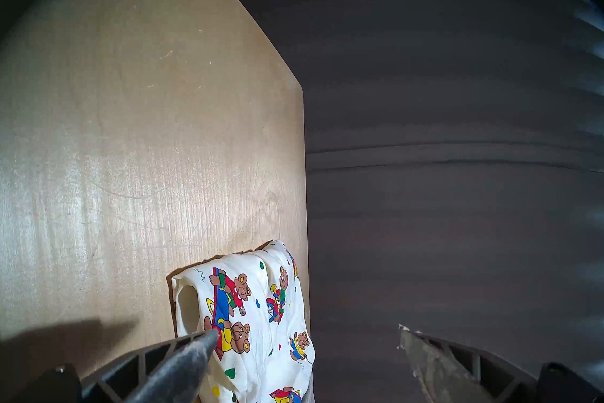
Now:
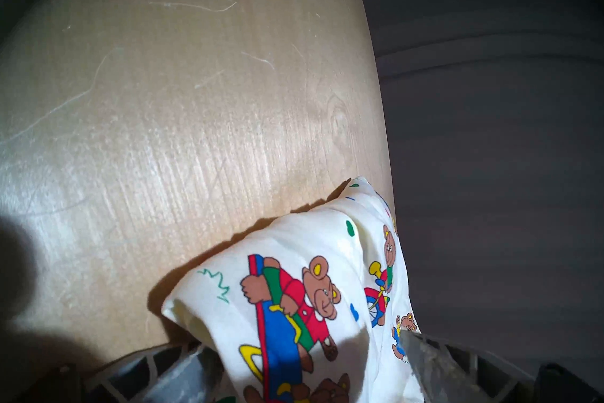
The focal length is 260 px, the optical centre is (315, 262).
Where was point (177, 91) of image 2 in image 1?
[197, 189]
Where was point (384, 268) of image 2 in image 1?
[278, 288]
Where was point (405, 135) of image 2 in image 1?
[330, 217]
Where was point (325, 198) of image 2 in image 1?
[253, 249]
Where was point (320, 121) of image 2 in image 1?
[259, 206]
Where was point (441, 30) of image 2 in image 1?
[367, 140]
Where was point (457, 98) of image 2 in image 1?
[371, 194]
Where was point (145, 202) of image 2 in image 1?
[179, 232]
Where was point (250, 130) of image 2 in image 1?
[222, 208]
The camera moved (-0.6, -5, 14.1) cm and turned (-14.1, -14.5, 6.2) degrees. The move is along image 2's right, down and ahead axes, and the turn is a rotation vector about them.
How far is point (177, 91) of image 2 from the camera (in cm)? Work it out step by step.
Same point in image 1: (197, 189)
Lens distortion: too large to triangulate
Depth by eye ≈ 9.2 cm
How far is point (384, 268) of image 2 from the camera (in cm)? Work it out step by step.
Same point in image 1: (278, 288)
Lens distortion: small
Without the rotation = (278, 288) rotated by (14.1, 14.5, -6.2) degrees = (344, 224)
Parallax in y = 224 - 268 = -44 px
Pixels from centre = 224 - 262 = -38 px
Depth = (focal length · move down - pixels from centre · move ahead) / parallax = (260 · (-5) - (-38) · 14.1) / (-44) = (-1300 - (-535.8)) / (-44) = -764.2 / (-44) = 17.4 cm
